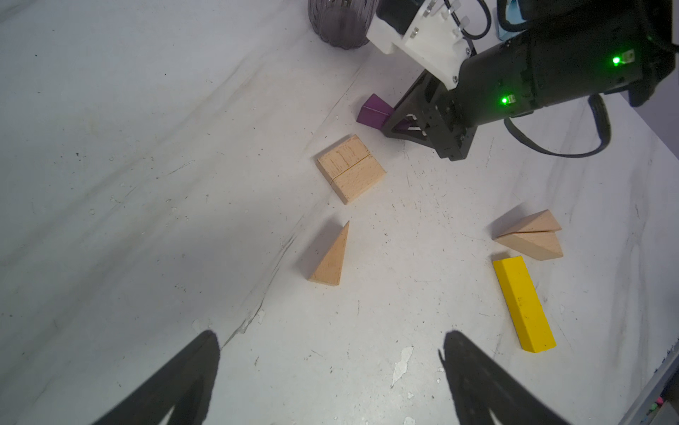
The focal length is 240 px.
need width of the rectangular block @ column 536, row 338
3.4 cm
